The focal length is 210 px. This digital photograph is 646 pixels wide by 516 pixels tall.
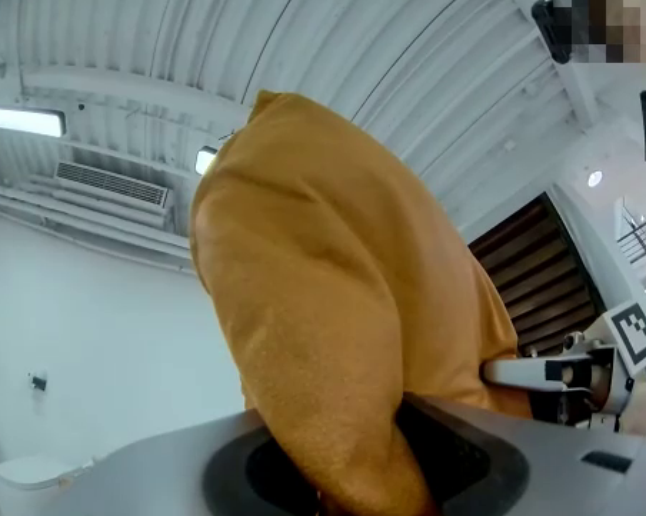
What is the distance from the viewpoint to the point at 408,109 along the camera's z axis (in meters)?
1.314

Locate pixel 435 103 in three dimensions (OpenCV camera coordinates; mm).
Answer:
(728, -1118, 1252)

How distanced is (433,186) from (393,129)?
0.652 meters

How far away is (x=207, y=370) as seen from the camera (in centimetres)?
175.1

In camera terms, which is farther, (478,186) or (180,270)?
(180,270)

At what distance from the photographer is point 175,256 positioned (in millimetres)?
2170

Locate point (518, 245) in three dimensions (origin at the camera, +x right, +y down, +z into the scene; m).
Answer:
(2.035, -0.213, 1.744)

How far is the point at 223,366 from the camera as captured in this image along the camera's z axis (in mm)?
1834

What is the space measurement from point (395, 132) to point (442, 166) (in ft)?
1.690

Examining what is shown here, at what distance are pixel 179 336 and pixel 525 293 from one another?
148.08 inches

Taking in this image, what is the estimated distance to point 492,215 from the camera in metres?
1.606

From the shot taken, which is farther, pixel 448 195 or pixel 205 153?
pixel 448 195

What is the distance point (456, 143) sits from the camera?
1.435m

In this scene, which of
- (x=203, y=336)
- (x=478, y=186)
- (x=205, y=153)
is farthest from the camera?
(x=203, y=336)

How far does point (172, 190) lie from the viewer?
5.859 ft

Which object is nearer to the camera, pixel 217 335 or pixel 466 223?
pixel 466 223

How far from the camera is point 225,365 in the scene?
1850 millimetres

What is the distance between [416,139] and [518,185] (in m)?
0.956

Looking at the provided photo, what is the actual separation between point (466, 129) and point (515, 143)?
48.3 centimetres

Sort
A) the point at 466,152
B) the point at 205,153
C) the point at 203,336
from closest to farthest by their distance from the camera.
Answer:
the point at 205,153 < the point at 466,152 < the point at 203,336

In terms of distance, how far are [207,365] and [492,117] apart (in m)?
3.161

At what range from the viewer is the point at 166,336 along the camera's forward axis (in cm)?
176.6

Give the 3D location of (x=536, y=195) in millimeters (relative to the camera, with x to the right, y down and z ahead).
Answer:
(1836, -647, 1351)
